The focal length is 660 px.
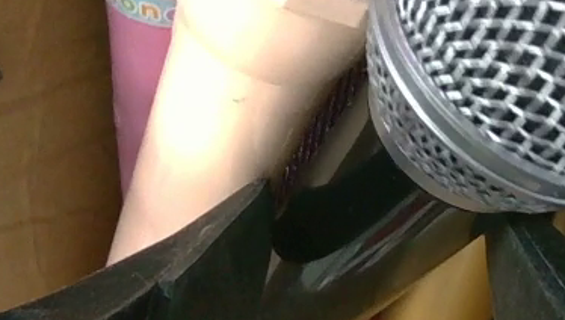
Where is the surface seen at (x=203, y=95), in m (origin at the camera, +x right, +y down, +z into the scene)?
(-0.015, -0.013, 0.136)

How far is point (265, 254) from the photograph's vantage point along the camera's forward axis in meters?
0.135

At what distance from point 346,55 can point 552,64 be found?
4.4 cm

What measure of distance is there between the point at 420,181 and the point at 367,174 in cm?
2.7

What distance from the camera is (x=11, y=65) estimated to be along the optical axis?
17.8 cm

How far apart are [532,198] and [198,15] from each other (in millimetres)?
69

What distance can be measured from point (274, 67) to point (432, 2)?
41 mm

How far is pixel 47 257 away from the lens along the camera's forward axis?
0.219m

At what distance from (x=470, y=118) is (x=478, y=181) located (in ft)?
0.037

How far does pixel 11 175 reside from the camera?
0.649 ft

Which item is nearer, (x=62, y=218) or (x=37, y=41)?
(x=37, y=41)

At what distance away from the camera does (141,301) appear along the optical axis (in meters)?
0.084

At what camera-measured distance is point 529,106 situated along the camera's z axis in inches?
3.50

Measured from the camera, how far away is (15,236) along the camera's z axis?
8.21 inches

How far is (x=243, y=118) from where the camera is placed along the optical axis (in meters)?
0.136

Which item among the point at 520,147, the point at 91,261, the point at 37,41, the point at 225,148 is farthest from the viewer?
the point at 91,261

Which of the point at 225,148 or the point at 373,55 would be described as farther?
the point at 225,148

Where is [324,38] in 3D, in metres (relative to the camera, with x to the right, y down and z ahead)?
(0.008, -0.022, 0.118)

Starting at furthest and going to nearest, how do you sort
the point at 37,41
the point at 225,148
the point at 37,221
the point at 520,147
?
the point at 37,221, the point at 37,41, the point at 225,148, the point at 520,147

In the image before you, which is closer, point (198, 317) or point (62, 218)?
point (198, 317)

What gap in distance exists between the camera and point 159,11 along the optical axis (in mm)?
155

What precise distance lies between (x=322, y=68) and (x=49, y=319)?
0.218ft

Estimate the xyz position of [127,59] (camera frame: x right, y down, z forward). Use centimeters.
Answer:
(-3.8, -2.6, 17.2)
